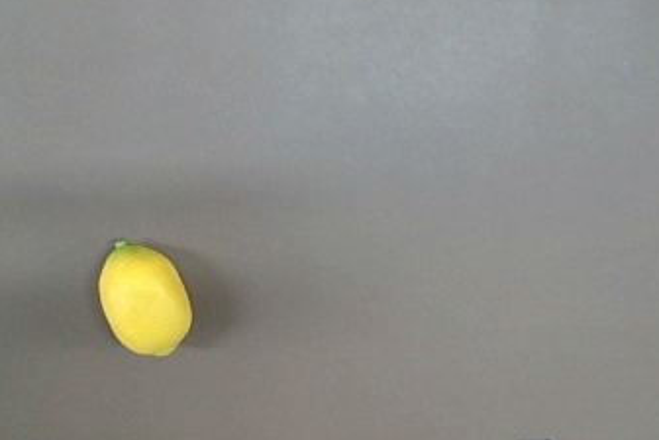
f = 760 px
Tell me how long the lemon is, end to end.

9.2 cm

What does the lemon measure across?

6.0 cm

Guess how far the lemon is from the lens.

54.8 cm

